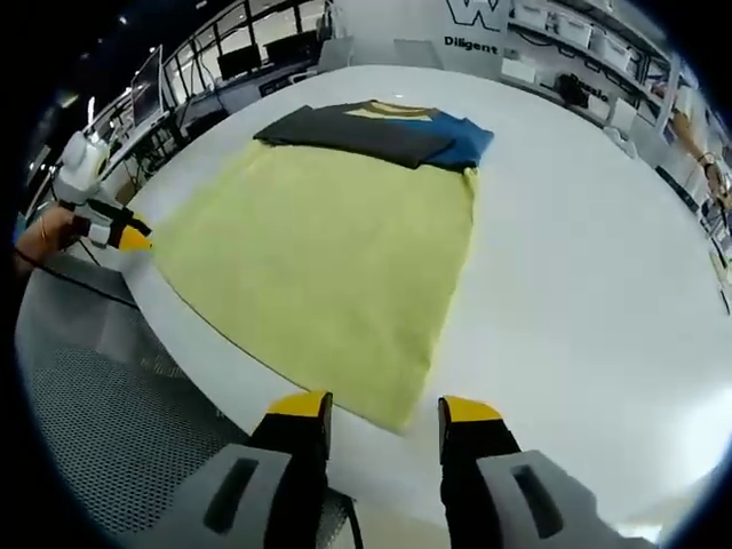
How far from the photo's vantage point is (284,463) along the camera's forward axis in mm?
53

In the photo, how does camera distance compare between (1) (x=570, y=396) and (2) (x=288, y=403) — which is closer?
(2) (x=288, y=403)

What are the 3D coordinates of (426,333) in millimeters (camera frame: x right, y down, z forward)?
(28, 28, 143)

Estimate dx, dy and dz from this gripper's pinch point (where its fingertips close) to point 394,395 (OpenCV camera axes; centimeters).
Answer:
(-0.3, 0.5, -0.2)

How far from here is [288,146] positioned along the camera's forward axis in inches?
11.04

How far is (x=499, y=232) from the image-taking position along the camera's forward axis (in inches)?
7.23

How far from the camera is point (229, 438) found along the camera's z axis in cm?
10.8

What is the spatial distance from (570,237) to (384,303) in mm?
197

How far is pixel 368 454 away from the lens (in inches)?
4.27

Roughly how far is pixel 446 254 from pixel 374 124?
0.836 ft

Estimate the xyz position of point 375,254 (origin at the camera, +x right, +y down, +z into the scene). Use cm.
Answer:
(-0.3, -2.4, 17.5)

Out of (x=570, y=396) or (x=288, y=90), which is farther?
(x=288, y=90)

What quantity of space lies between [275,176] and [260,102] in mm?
569

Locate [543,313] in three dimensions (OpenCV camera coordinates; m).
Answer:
(0.118, 0.019, 0.145)

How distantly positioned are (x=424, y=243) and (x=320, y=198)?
0.353 ft

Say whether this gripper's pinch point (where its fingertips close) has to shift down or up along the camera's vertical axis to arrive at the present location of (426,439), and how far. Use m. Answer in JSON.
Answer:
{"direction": "down", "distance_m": 0.028}

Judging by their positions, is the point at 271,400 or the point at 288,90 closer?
the point at 271,400

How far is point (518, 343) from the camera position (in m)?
0.136

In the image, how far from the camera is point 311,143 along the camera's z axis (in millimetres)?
273

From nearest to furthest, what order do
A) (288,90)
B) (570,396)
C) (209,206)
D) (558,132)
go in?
(570,396) < (209,206) < (558,132) < (288,90)

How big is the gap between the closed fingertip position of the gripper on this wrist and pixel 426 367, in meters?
0.018

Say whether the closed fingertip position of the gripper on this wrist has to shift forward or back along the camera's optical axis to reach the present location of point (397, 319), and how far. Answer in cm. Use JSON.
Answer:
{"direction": "forward", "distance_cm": 2.1}

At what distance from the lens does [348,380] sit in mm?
130

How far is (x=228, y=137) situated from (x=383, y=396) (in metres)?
0.543

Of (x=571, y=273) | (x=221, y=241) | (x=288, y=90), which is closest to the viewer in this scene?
(x=571, y=273)

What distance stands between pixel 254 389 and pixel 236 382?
0.016m

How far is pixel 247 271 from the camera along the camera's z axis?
0.173 metres
